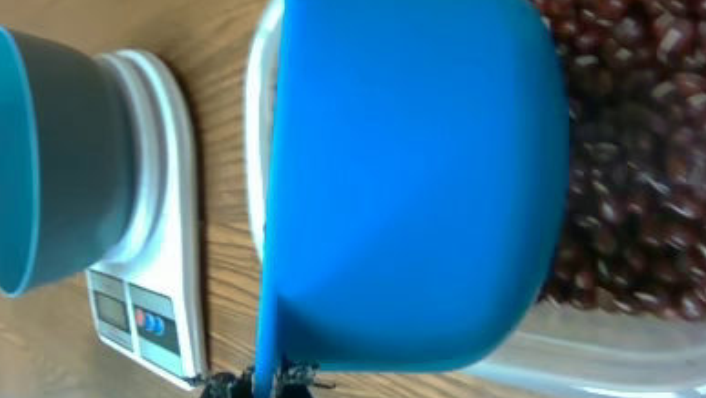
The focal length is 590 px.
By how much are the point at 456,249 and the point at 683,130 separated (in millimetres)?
76

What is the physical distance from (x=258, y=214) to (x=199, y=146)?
0.176 m

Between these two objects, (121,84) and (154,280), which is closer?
(121,84)

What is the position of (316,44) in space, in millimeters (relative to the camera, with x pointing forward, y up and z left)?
(96, 25, 6)

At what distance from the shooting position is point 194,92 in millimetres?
366

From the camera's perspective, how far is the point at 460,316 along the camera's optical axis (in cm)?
10.3

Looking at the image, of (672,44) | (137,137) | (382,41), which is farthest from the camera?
(137,137)

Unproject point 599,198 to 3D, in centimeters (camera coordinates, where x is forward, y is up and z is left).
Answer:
(15.9, 0.0, -6.1)

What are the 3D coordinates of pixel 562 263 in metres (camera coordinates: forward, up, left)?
(0.167, -0.017, -0.055)

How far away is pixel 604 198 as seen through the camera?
15.8 cm

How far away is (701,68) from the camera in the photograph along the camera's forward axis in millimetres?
140

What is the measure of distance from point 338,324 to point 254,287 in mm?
244

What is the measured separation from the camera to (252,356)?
1.109 ft

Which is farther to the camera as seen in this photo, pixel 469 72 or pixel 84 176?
pixel 84 176

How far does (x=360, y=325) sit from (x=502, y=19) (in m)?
0.059

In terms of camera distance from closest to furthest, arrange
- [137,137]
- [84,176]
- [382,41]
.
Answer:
[382,41]
[84,176]
[137,137]

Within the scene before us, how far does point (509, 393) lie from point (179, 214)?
0.693 feet

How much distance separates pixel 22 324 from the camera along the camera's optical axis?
0.663 m

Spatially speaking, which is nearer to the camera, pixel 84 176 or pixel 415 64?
pixel 415 64

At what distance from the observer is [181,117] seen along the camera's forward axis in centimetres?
35.2

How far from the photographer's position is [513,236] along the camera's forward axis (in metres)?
0.104

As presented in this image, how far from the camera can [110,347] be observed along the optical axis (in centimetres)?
48.1

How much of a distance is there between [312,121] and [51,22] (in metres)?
0.560
